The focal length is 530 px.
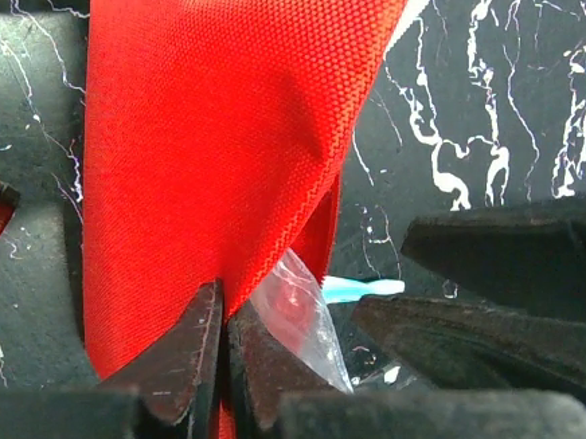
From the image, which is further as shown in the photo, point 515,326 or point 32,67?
point 32,67

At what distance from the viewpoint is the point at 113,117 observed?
156 millimetres

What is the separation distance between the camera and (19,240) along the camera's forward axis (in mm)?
227

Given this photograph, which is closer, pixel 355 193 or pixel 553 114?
pixel 355 193

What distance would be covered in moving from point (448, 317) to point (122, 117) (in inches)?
4.13

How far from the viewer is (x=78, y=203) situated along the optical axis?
23.7cm

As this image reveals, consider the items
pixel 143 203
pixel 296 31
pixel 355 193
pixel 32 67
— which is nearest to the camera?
pixel 296 31

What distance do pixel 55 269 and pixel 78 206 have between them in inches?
1.28

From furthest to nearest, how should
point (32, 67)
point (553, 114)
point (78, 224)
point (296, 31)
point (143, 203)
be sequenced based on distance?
point (553, 114)
point (78, 224)
point (32, 67)
point (143, 203)
point (296, 31)

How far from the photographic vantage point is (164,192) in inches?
5.79

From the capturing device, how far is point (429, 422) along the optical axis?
0.034 m

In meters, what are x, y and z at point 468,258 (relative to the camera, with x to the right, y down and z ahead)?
(0.050, 0.011, 0.157)

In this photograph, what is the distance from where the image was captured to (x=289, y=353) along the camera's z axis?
0.314 ft

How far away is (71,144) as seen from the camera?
0.229m

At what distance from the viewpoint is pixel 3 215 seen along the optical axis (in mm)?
187

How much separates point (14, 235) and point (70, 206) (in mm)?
28

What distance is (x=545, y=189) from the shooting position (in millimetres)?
404

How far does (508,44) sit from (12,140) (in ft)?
0.973

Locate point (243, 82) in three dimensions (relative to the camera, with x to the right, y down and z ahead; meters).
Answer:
(-0.011, -0.032, 0.122)

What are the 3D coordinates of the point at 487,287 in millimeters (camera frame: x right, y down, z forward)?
(57, 20, 161)

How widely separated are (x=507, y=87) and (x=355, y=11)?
0.286 metres

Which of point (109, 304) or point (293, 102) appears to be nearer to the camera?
point (293, 102)

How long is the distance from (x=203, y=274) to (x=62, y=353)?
0.151 metres
